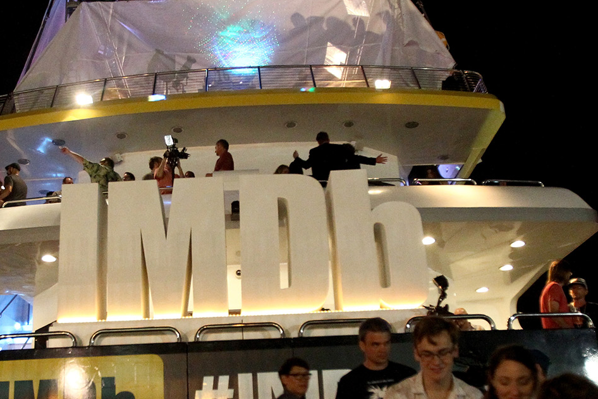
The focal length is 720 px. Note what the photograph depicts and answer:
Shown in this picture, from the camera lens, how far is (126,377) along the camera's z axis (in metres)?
6.09

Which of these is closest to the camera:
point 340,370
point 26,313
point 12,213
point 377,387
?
point 377,387

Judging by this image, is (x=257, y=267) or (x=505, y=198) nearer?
(x=257, y=267)

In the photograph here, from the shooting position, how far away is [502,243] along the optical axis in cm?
1116

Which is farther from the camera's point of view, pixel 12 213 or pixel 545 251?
pixel 545 251

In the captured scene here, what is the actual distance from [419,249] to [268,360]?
2.61 m

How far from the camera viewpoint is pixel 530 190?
10.3 m

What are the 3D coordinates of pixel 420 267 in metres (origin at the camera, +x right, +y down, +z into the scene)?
(1.31, 0.76, 8.01)

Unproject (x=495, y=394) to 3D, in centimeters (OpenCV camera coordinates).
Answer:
(82, 82, 303)

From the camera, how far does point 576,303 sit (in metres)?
7.74

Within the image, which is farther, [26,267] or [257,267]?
[26,267]

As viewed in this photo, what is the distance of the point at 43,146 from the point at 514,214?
7532mm

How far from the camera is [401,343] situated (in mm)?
6163

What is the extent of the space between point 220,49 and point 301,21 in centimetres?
165

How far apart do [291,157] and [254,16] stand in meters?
3.39

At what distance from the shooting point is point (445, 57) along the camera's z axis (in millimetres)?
13671

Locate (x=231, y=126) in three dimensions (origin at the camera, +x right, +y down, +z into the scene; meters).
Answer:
(-1.13, -1.20, 11.90)

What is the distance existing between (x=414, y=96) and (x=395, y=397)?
27.3 feet

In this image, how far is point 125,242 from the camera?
8.01 metres

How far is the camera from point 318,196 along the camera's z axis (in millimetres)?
8367

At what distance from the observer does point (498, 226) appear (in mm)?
10349

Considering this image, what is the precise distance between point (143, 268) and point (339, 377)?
292 centimetres

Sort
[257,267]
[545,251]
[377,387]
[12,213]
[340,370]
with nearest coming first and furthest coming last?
[377,387]
[340,370]
[257,267]
[12,213]
[545,251]
